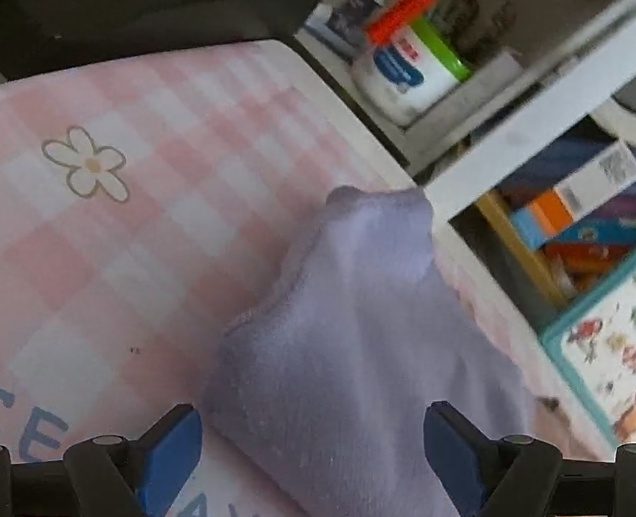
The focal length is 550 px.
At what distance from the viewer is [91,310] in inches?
6.39

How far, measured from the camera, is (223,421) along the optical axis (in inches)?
6.72

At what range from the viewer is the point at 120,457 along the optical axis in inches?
3.68

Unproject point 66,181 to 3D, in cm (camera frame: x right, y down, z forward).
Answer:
(-9.2, -2.9, 18.5)

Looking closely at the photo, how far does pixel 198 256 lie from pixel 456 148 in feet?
1.358

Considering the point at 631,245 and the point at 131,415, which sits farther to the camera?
the point at 631,245

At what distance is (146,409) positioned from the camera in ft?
0.513

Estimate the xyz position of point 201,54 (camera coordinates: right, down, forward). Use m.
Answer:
(-0.074, -0.132, 0.333)

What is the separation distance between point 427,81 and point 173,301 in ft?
1.383

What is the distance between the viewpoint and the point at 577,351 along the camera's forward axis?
0.527 meters

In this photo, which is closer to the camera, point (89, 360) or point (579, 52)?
point (89, 360)

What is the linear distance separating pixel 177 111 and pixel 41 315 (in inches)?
6.06

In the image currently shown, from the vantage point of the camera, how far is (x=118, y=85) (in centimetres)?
24.5

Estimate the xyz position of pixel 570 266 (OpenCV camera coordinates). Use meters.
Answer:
(0.285, 0.007, 0.574)

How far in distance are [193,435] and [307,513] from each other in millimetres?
69

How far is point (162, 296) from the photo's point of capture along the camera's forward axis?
19.0cm

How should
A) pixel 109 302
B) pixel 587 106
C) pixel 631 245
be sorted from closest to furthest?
pixel 109 302
pixel 587 106
pixel 631 245

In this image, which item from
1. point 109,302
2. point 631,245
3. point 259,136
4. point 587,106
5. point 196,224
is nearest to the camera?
point 109,302

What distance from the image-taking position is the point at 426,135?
1.861 ft

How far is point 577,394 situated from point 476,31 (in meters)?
0.455

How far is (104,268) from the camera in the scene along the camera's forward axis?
0.176m

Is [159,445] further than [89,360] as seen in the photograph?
No

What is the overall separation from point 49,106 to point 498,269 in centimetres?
51.8
